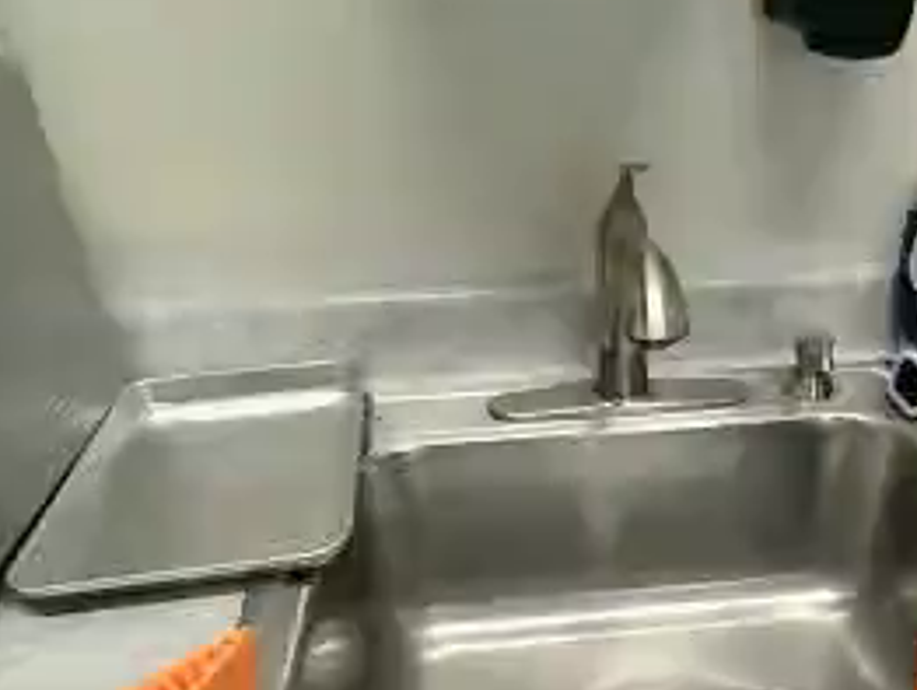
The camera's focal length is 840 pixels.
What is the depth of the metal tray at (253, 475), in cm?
65.7
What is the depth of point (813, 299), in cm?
89.7
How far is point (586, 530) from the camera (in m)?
0.834
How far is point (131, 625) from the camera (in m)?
0.576
